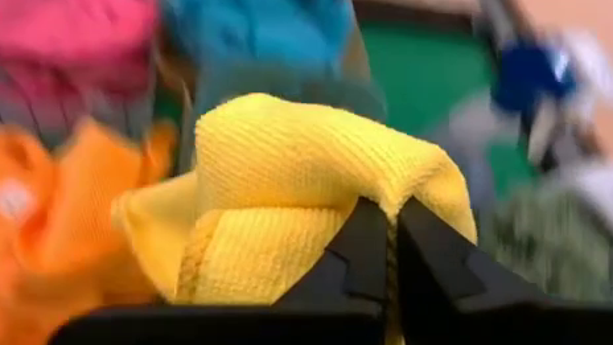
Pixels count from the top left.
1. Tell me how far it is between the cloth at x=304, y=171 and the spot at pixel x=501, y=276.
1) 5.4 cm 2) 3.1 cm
1
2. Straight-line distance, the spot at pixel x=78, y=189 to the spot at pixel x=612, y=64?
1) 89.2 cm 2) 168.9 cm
1
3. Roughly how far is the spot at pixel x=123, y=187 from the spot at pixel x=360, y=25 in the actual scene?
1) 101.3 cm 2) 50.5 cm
2
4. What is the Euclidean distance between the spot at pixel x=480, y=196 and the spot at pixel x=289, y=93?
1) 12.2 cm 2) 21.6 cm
2
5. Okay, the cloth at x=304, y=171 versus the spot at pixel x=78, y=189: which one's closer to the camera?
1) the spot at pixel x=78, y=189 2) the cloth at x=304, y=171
2
